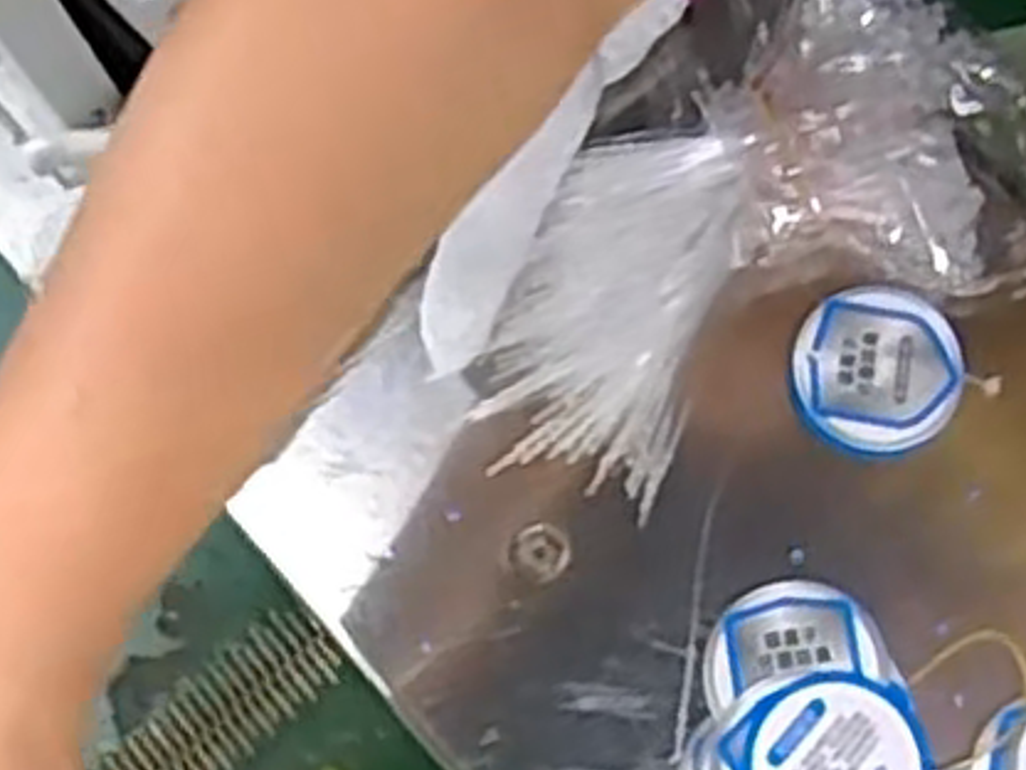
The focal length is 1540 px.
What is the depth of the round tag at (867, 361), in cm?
45.0
